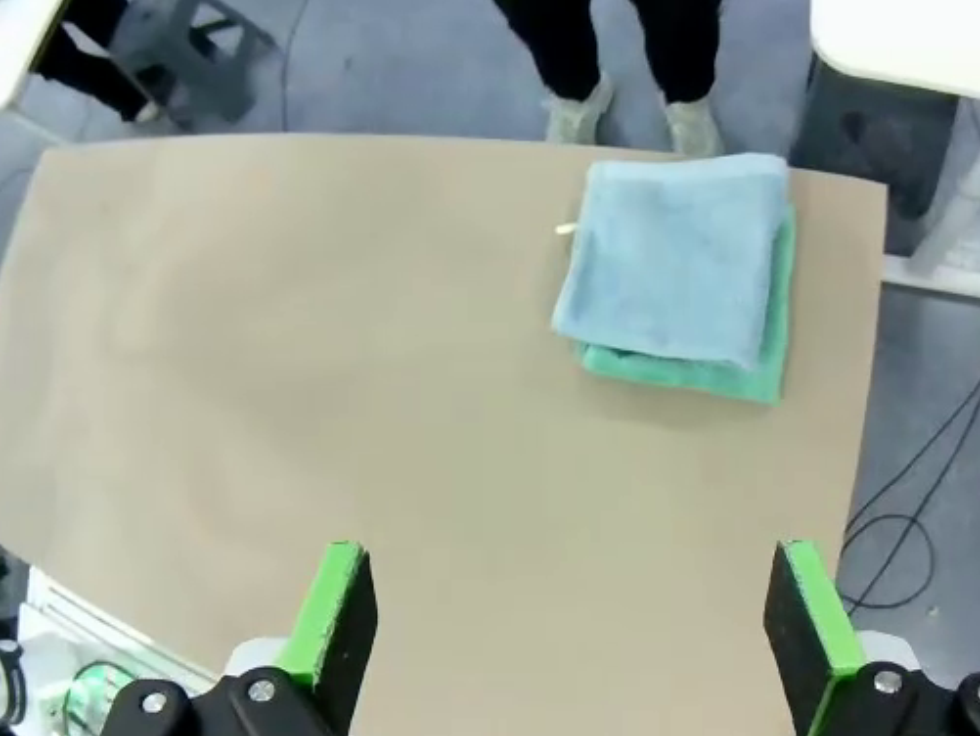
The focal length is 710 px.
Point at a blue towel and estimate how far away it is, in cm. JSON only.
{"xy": [675, 259], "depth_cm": 58.3}
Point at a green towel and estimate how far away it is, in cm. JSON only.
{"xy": [765, 349], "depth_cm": 55.9}
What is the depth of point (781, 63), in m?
1.568
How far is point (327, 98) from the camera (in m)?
1.895
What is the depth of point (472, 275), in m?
0.661
